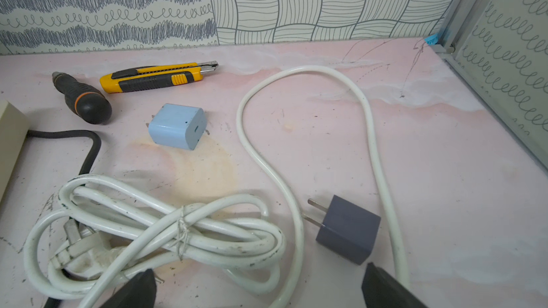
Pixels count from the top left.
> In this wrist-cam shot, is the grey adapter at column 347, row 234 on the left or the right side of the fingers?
Right, judging by the image.
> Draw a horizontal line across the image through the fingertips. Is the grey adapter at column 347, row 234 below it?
No.
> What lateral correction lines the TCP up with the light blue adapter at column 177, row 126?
8.0 cm to the left, roughly.
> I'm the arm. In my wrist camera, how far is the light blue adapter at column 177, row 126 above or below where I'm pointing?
1.3 cm up in the wrist view.
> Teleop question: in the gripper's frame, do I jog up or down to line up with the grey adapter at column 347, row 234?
Go down.
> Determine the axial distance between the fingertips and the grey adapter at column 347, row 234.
That'd be 4.8 cm.
